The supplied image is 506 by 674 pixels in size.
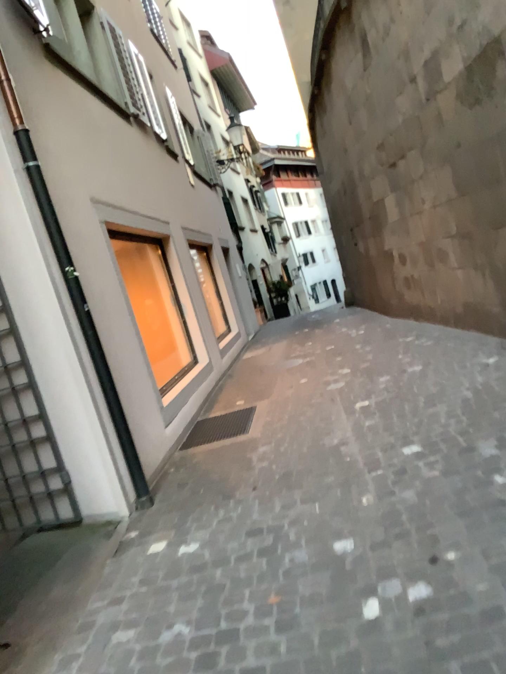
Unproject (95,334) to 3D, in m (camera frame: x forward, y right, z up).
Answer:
(3.80, -1.07, -0.03)

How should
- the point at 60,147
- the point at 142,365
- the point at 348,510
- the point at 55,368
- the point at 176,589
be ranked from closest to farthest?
the point at 176,589 → the point at 348,510 → the point at 55,368 → the point at 60,147 → the point at 142,365

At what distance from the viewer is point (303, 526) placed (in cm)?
281

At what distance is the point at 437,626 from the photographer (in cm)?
188

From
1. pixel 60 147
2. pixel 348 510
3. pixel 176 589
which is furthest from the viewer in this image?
pixel 60 147

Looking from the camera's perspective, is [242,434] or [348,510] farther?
[242,434]

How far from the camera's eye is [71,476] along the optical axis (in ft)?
11.9

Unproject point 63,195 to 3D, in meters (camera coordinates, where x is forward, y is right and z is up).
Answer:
(4.05, -1.37, 0.98)

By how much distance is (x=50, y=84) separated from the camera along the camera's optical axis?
4426 millimetres

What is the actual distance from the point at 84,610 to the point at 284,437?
2.14 m

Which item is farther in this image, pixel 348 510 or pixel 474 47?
pixel 474 47

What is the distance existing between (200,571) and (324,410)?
236 centimetres

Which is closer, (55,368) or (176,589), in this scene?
(176,589)

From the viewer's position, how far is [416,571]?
7.21ft

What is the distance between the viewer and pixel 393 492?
2908 millimetres

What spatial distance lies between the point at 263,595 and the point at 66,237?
272 cm

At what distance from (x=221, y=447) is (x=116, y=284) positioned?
1594 millimetres

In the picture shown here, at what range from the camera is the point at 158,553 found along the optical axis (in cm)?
295

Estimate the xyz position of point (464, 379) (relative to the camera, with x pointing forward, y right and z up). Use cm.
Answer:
(436, 166, -39)

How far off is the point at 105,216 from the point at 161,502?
8.33 ft

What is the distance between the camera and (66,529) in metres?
3.68

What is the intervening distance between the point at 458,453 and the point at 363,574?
112 cm

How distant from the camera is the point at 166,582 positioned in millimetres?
2625
